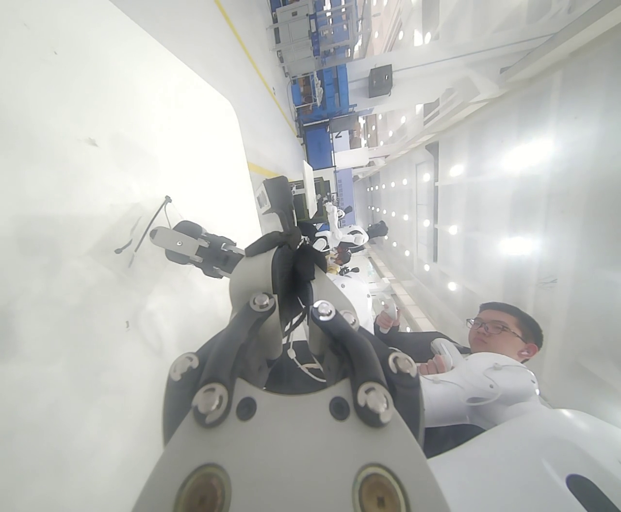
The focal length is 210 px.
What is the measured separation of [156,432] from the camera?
272 millimetres

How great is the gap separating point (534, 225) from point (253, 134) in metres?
4.458

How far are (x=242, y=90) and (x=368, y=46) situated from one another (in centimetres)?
377.3

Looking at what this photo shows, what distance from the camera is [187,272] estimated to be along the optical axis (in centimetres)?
36.4

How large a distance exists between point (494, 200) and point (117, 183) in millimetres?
5398

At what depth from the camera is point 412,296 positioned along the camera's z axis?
5.930 metres

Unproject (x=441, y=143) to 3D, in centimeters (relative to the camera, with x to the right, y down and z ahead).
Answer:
(330.8, -256.1, 500.5)

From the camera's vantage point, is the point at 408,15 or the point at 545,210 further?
the point at 408,15

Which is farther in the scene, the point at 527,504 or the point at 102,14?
the point at 102,14

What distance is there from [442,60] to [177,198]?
17.758ft

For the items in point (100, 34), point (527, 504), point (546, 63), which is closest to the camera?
point (527, 504)

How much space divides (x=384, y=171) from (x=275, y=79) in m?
3.849

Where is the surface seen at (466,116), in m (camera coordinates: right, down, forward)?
(3.363, -2.764, 4.337)

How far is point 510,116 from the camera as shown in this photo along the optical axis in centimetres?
367.6

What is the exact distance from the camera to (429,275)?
18.552 ft

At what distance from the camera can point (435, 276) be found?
5417 millimetres

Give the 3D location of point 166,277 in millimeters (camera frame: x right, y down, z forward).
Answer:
(-196, 34, 320)

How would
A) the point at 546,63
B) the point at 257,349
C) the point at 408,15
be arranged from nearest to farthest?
the point at 257,349 → the point at 546,63 → the point at 408,15

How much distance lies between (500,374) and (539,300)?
4521 mm

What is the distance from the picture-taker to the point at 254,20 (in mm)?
3071

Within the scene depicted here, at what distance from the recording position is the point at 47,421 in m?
0.180

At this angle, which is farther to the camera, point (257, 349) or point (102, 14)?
point (102, 14)

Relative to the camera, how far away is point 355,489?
0.046m
